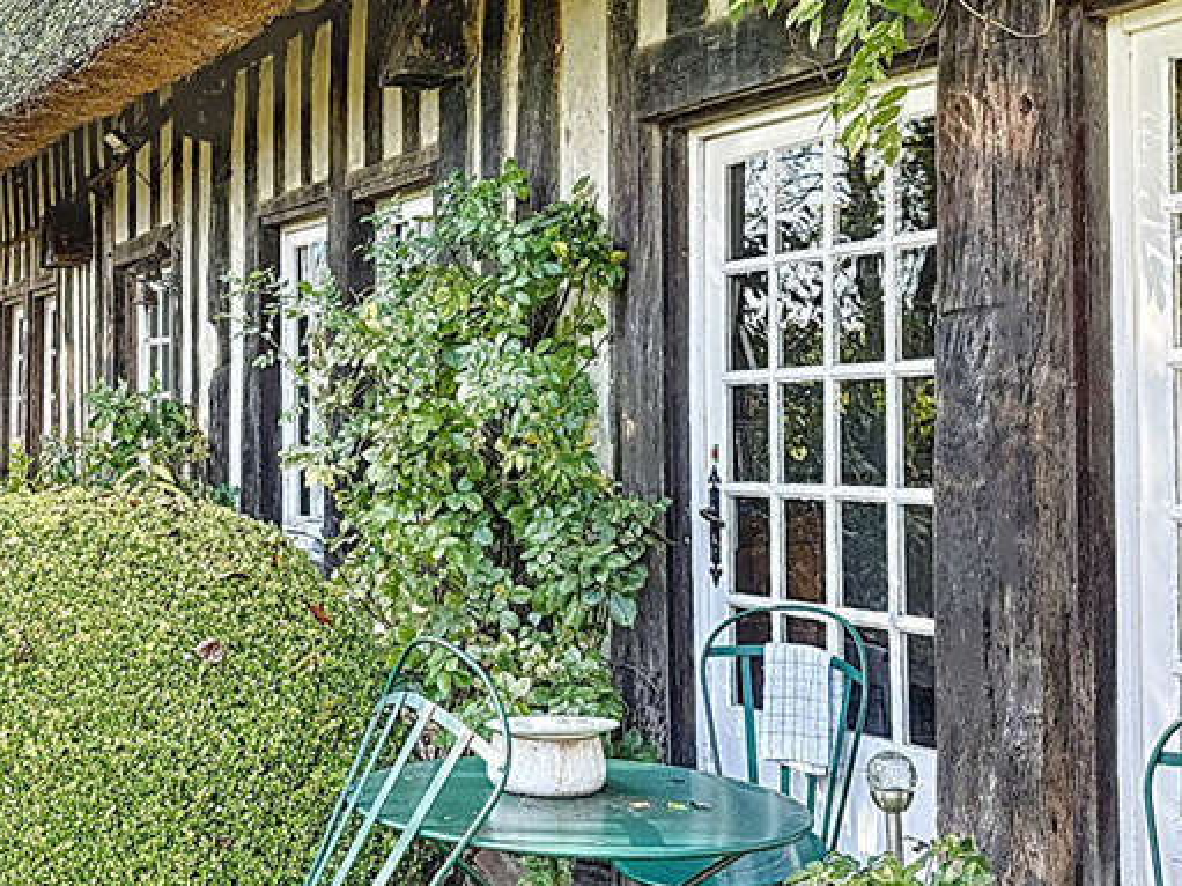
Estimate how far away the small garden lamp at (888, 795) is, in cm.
260.9
